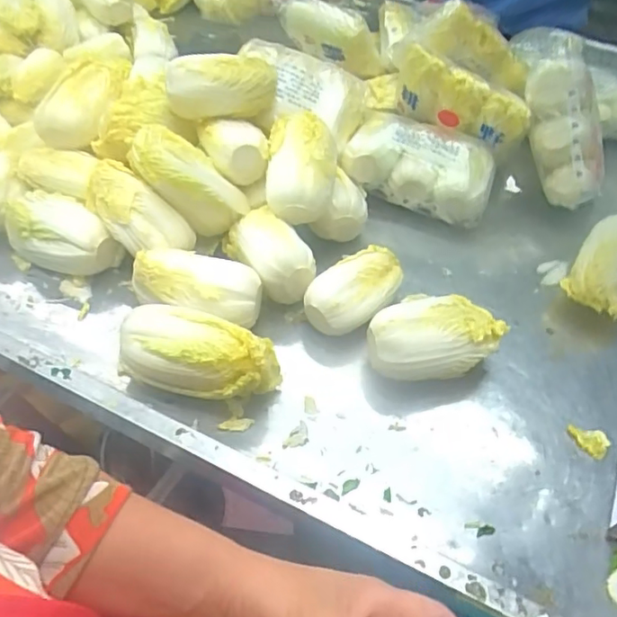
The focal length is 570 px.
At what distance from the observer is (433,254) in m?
0.71

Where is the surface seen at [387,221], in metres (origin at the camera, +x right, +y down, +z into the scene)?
(0.101, -0.111, 0.719)

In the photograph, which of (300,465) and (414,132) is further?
(414,132)

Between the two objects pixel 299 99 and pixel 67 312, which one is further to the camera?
pixel 299 99

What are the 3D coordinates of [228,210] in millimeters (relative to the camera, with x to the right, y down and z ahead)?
(-87, -108, 623)

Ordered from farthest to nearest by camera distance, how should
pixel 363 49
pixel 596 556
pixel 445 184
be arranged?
pixel 363 49 → pixel 445 184 → pixel 596 556

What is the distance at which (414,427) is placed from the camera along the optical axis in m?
0.53

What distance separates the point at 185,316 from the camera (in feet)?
1.72

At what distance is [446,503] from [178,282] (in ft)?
1.03

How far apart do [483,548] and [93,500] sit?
0.30m

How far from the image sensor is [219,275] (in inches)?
22.38

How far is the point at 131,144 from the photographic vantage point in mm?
621

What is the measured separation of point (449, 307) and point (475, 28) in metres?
0.44

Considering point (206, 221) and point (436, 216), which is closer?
point (206, 221)

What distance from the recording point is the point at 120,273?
2.115 ft

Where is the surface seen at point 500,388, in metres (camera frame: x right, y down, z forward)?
(0.193, 0.080, 0.564)

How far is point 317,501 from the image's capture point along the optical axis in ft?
1.50

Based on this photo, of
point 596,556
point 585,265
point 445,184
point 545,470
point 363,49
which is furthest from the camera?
point 363,49

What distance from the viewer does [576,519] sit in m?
0.47

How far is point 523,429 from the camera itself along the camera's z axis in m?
0.53

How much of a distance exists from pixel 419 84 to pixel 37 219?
49.5cm

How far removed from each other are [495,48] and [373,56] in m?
0.17
